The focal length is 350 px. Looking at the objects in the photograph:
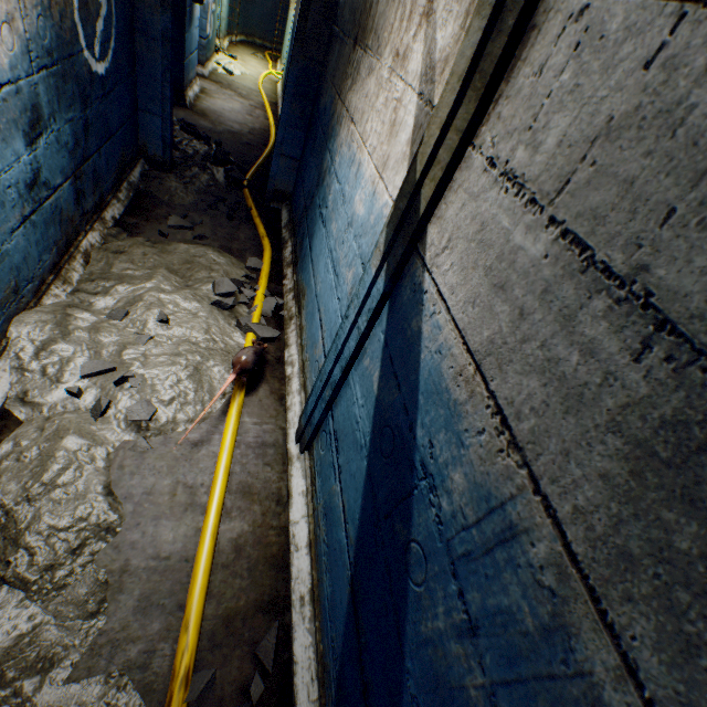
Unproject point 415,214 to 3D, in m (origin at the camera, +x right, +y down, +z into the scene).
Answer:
(0.21, -0.46, 1.18)

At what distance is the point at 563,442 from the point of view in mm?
622

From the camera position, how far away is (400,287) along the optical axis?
129 centimetres

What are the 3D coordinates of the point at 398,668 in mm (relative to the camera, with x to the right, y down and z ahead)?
(125, 884, 991)

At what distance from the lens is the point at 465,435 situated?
861 mm

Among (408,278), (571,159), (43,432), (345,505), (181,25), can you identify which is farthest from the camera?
(181,25)

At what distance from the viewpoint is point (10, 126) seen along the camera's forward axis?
1768mm

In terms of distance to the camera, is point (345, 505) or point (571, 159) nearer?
point (571, 159)

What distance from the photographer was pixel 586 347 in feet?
1.99

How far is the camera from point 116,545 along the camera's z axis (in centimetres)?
166

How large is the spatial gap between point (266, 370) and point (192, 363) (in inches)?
21.0

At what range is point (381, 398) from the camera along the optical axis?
4.32ft

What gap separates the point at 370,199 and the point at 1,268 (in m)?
1.96

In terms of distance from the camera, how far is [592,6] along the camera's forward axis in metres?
0.67

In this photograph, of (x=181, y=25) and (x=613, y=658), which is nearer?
(x=613, y=658)

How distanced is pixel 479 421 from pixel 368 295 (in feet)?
2.58

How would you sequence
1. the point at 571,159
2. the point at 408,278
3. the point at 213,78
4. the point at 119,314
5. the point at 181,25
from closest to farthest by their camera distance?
the point at 571,159, the point at 408,278, the point at 119,314, the point at 181,25, the point at 213,78

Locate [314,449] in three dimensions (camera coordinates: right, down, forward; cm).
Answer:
(-23, 55, 204)

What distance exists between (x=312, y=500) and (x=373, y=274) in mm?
1294

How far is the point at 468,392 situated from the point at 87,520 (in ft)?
5.98

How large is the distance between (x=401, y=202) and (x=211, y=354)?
1.80 metres

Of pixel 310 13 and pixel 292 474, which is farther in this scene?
pixel 310 13

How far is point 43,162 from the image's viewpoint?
6.89 ft
